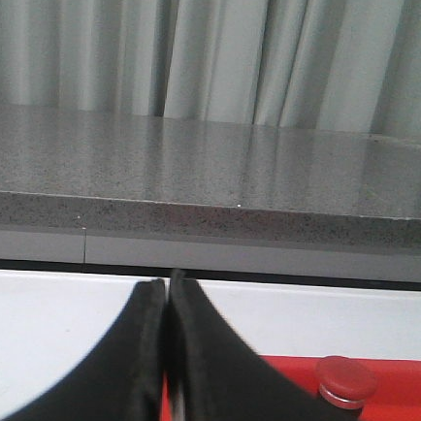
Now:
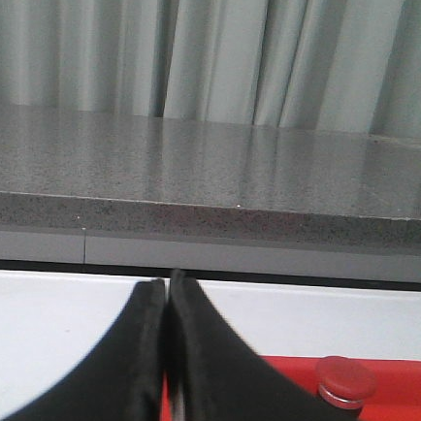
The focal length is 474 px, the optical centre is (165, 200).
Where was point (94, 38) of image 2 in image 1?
[94, 37]
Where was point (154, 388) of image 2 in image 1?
on the gripper
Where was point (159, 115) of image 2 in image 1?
[159, 115]
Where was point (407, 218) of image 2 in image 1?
[408, 218]
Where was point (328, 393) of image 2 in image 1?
[328, 393]
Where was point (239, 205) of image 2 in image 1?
[239, 204]
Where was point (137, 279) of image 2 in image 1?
[137, 279]
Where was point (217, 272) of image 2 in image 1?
[219, 271]
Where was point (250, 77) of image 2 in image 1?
[250, 76]
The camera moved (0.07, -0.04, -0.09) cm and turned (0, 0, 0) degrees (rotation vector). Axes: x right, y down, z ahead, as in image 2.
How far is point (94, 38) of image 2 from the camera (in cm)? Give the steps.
Match in image 1: (94, 37)
Lens distortion: small
Without the rotation = (94, 37) rotated by (0, 0, 0) degrees = (94, 37)
Disparity in y = 37 − 38 = -1 px, too small to triangulate
Estimated depth ≈ 111.2 cm
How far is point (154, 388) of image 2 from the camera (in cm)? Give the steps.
Match in image 1: it moves with the camera, so can't triangulate
Estimated depth ≈ 7.8 cm
